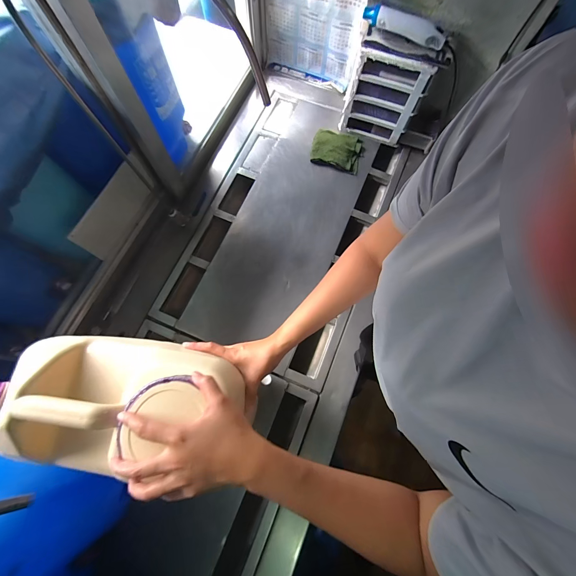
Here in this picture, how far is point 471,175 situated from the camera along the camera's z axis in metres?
0.226

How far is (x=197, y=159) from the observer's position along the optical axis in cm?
93.1

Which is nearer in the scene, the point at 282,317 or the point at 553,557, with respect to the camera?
the point at 553,557

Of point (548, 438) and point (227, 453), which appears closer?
point (548, 438)

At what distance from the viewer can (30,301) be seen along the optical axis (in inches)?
27.18

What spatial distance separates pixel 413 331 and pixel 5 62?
2.594 ft

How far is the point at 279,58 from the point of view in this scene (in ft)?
3.458

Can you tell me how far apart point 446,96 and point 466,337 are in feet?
3.221

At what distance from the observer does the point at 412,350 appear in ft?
0.901

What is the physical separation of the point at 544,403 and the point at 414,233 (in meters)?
0.172

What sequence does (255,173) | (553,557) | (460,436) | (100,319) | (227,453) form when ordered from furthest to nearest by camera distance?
(255,173) → (100,319) → (227,453) → (460,436) → (553,557)

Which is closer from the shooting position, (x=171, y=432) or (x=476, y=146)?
(x=476, y=146)

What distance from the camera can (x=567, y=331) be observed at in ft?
0.597

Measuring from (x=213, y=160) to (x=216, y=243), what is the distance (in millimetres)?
335

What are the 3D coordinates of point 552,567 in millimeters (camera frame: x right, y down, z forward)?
(158, 167, 170)

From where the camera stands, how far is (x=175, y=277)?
0.825 metres

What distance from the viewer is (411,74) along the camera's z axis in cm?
77.5

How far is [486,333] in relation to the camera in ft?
0.719

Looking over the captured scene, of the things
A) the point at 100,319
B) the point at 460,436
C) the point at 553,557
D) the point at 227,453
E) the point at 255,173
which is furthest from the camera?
the point at 255,173

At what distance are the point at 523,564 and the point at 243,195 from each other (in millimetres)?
910

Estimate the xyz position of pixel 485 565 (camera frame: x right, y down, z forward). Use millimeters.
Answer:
(151, 212, 217)

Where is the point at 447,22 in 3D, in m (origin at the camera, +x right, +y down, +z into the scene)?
(0.438, -0.727, 0.778)

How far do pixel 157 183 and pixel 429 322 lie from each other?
817 millimetres
